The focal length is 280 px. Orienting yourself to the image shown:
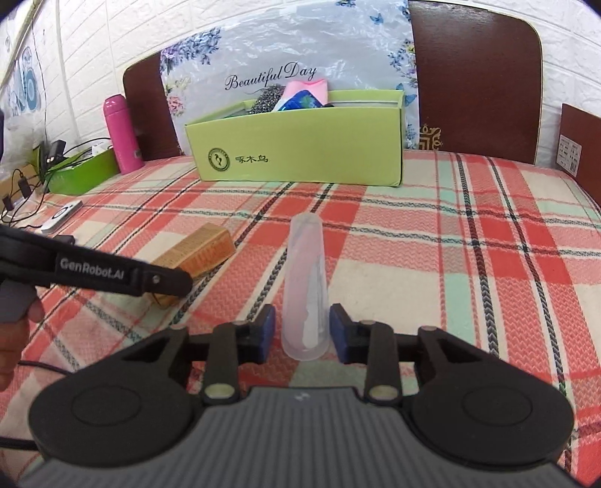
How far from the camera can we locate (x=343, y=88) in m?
0.383

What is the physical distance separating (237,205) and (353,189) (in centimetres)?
12.9

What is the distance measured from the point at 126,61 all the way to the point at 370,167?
2.175 feet

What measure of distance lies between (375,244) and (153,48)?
632mm

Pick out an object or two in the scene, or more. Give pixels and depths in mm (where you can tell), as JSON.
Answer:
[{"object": "pink bottle", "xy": [122, 131], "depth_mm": 516}, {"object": "gold box", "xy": [195, 250], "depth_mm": 203}, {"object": "clear tube", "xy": [306, 285]}, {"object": "green box", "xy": [301, 150], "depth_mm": 302}]

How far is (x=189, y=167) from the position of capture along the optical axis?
17.95 inches

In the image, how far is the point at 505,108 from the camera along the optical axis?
300mm

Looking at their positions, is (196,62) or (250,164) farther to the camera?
(196,62)

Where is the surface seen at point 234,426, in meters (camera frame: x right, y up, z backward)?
(-0.013, -0.036, -0.045)

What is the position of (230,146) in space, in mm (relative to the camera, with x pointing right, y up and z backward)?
(-88, 122, -331)

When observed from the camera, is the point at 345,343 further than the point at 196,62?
No

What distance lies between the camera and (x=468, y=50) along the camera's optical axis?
276mm

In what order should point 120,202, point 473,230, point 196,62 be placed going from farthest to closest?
1. point 196,62
2. point 120,202
3. point 473,230

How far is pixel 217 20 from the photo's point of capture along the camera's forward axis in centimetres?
38.4

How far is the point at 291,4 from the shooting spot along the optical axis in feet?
1.098

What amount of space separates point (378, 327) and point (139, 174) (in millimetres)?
574

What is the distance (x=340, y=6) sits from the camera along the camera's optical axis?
30.3 centimetres

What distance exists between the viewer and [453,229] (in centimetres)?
22.3
